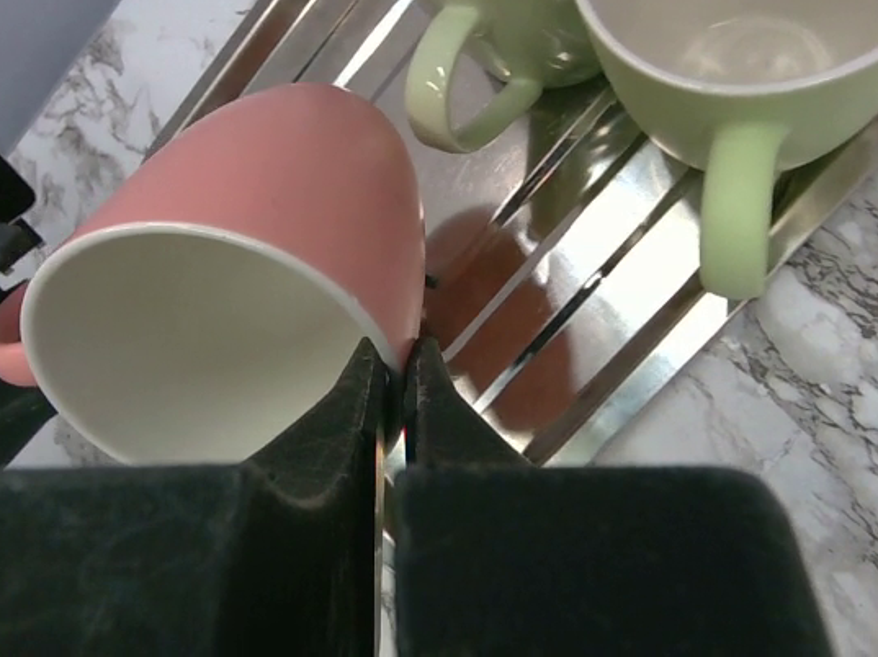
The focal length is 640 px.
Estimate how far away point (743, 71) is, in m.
0.216
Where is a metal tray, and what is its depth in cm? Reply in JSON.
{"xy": [569, 306], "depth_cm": 23.4}
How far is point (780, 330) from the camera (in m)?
0.204
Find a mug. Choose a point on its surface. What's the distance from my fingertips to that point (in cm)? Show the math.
Where the fingertips would meet: pixel (406, 353), depth ≈ 14.9 cm
Mug: pixel (210, 301), depth ≈ 17.3 cm
Ahead = object depth - fingertip depth = 17.3 - 14.9 = 2.4 cm
Right of the fingertips ≈ -5.4 cm
Down from the fingertips ≈ -1.1 cm
Straight-line distance = sqrt(ahead^2 + right^2 + down^2) = sqrt(2.4^2 + (-5.4)^2 + (-1.1)^2) = 6.0 cm
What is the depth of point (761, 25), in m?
0.214
